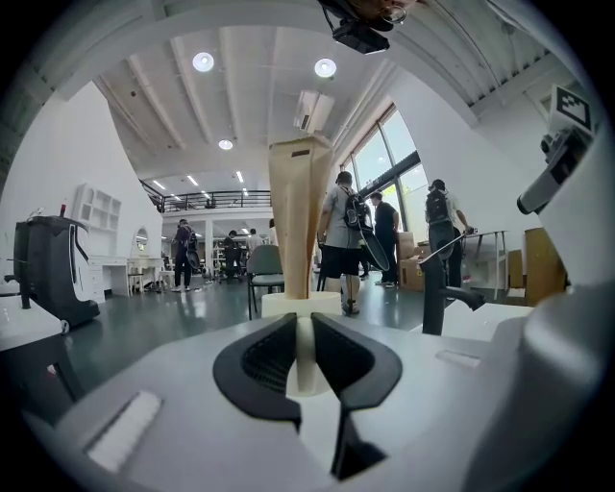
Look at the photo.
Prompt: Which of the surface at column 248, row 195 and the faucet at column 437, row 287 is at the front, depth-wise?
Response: The faucet at column 437, row 287.

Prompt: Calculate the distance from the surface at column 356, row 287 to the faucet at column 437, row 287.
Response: 1.48m.

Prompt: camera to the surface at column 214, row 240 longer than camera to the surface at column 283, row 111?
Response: Yes.

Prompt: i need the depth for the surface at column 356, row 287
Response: 1.57m.

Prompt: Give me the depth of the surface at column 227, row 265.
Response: 3.90m.

